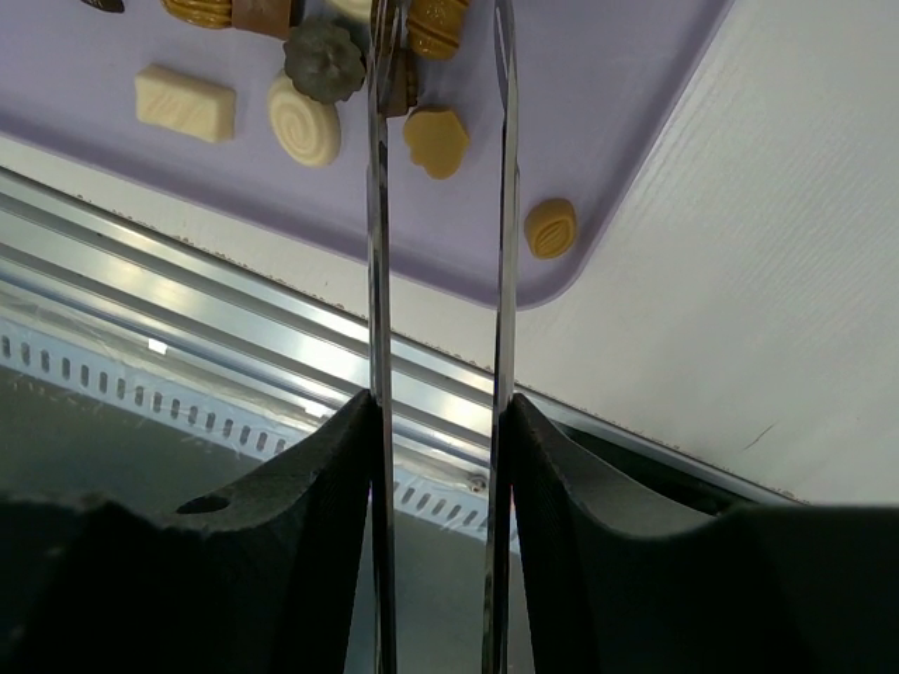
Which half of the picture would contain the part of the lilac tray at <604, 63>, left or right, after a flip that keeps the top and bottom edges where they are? left
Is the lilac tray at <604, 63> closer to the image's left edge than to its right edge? no
